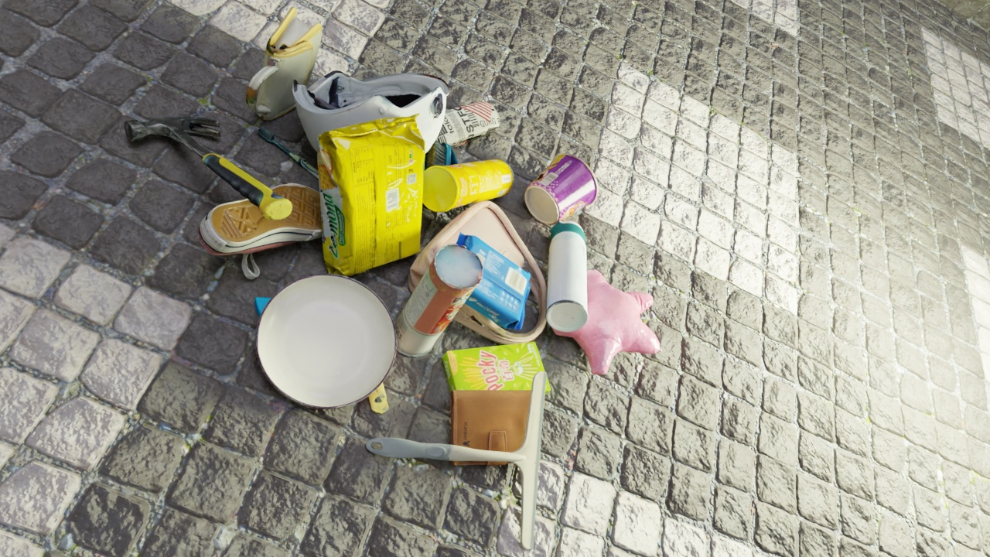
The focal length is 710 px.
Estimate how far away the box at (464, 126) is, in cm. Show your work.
Edge pixels: (438, 135), (499, 119)
Real size across the view ~ 11.6 cm
Size in pixels = sqrt((499 - 438)**2 + (135 - 119)**2) = 63 px
Distance = focal length * real size / size in pixels = 710 * 11.6 / 63 = 130.7 cm
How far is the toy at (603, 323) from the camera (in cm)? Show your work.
Edge pixels: (554, 331), (660, 350)
Real size across the view ~ 18.0 cm
Size in pixels = sqrt((660 - 554)**2 + (350 - 331)**2) = 108 px
Distance = focal length * real size / size in pixels = 710 * 18.0 / 108 = 118.3 cm
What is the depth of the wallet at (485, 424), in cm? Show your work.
Edge pixels: (450, 420), (527, 420)
Real size across the view ~ 11.2 cm
Size in pixels = 527 - 450 = 77 px
Distance = focal length * real size / size in pixels = 710 * 11.2 / 77 = 103.3 cm
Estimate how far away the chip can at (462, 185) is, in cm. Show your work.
Edge pixels: (423, 190), (513, 180)
Real size across the view ~ 15.0 cm
Size in pixels = sqrt((513 - 423)**2 + (190 - 180)**2) = 91 px
Distance = focal length * real size / size in pixels = 710 * 15.0 / 91 = 117.0 cm
